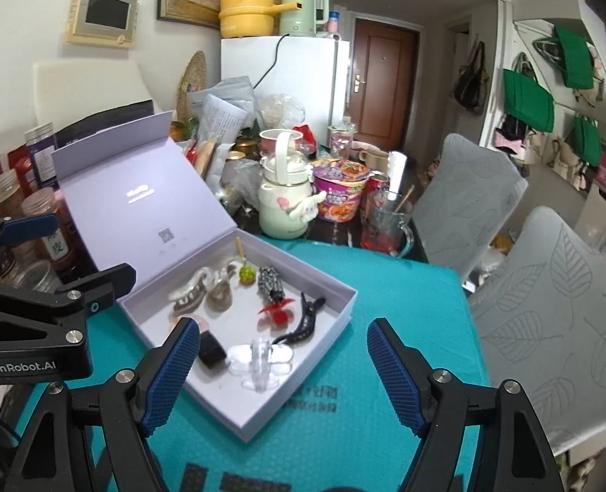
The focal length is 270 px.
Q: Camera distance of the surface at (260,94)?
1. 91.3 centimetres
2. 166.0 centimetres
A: 1
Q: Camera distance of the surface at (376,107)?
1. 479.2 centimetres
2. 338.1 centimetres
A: 2
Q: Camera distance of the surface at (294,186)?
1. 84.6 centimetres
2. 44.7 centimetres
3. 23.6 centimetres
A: 2
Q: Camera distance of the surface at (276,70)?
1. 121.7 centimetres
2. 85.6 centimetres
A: 2
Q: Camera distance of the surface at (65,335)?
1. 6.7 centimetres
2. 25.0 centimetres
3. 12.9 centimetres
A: 1
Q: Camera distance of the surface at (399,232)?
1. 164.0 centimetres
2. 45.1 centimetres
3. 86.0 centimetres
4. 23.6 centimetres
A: 2
